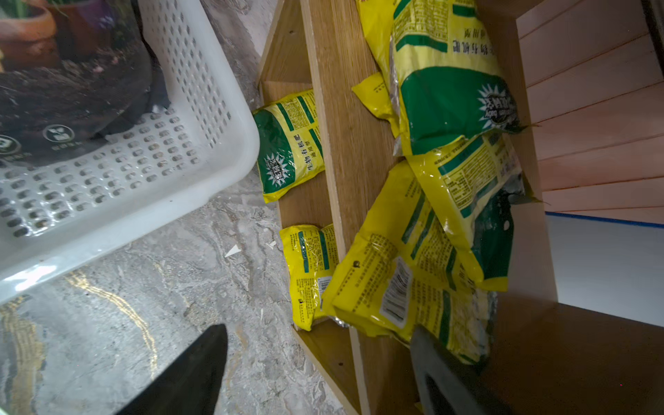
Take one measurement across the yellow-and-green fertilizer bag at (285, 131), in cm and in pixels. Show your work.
Actual span ≈ 10.4 cm
Endpoints: (281, 99), (293, 186)
Apparent span = √((293 − 281)² + (186 − 99)²) = 88 px
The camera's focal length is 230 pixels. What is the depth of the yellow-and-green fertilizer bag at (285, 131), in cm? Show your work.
Distance = focal length × actual span ÷ apparent span = 230 × 10.4 ÷ 88 = 27.2 cm
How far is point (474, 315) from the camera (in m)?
0.154
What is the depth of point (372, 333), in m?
0.121
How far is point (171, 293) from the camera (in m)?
0.257
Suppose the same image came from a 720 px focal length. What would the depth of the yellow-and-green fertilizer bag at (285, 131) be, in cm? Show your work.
Distance = focal length × actual span ÷ apparent span = 720 × 10.4 ÷ 88 = 85.1 cm
